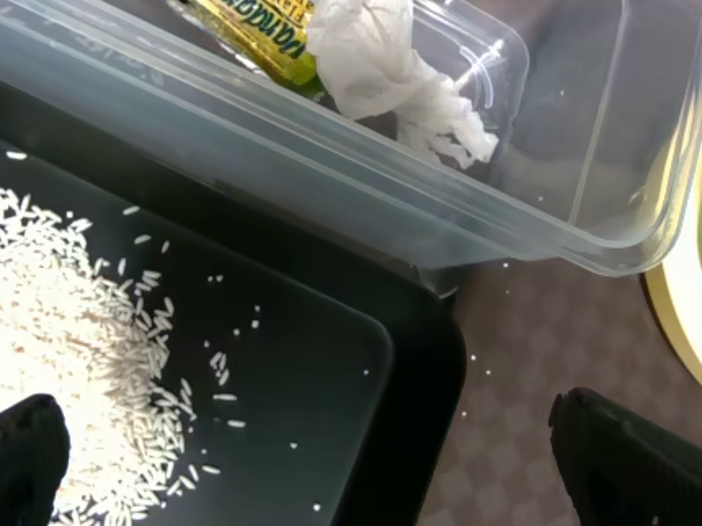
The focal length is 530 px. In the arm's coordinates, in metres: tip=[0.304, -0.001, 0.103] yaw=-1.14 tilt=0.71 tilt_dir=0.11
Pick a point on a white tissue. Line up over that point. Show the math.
White tissue: pixel (379, 79)
Where the gripper would land: (227, 380)
Offset right in the picture: about 0.043 m
Offset up in the picture: about 0.105 m
Picture right, in the arm's axes = (cos(yaw), sin(yaw)) = (cos(-1.14), sin(-1.14)) = (0.418, -0.909)
Picture up, in the arm's axes = (-sin(yaw), cos(yaw)) = (0.909, 0.418)
Move = offset right * picture right + offset up * picture up = 0.043 * (0.418, -0.909) + 0.105 * (0.909, 0.418) = (0.113, 0.005) m
Target = tip + move = (0.304, -0.001) + (0.113, 0.005) = (0.417, 0.004) m
Distance to move = sqrt(0.113^2 + 0.005^2) = 0.113 m
Lined up to begin with (within 0.02 m)? 0.113 >= 0.02, so no
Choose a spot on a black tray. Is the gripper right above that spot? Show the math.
Black tray: pixel (355, 322)
Where the gripper would land: (227, 380)
Offset right in the picture: about 0.050 m
Offset up in the picture: about 0.023 m
Picture right, in the arm's axes = (cos(yaw), sin(yaw)) = (cos(-1.14), sin(-1.14)) = (0.418, -0.909)
Picture up, in the arm's axes = (-sin(yaw), cos(yaw)) = (0.909, 0.418)
Move = offset right * picture right + offset up * picture up = 0.050 * (0.418, -0.909) + 0.023 * (0.909, 0.418) = (0.042, -0.036) m
Target = tip + move = (0.304, -0.001) + (0.042, -0.036) = (0.346, -0.037) m
Distance to move = sqrt(0.042^2 + (-0.036)^2) = 0.055 m
Lined up (within 0.02 m)? 0.055 >= 0.02, so no
